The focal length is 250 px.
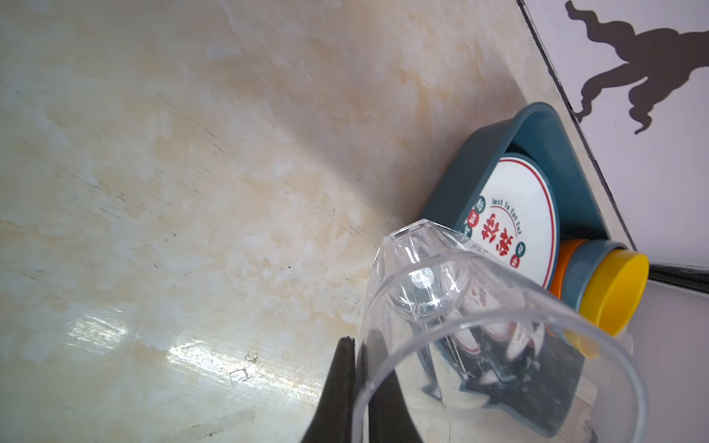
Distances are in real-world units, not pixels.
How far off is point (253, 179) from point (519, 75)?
1.147 feet

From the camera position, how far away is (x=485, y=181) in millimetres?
200

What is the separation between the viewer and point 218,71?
6.74 inches

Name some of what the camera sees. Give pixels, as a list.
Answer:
- clear cup [460, 306]

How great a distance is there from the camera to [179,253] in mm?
172

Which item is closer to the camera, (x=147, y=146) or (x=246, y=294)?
(x=147, y=146)

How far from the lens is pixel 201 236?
6.97 inches

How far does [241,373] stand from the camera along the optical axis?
0.654 ft

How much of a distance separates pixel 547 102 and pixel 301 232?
38.9cm

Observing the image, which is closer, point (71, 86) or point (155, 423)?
point (71, 86)

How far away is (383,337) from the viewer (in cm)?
7.6

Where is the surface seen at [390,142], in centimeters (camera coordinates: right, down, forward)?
(3.2, -6.2, 23.8)

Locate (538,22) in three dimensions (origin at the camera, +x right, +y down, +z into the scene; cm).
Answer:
(25.0, -24.2, 33.8)

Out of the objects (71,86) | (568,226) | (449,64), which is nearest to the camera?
(71,86)

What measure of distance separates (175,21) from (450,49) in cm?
24.5

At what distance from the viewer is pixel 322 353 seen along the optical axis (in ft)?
0.760

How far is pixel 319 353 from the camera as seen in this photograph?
230mm

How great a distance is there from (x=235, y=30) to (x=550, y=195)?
356 mm
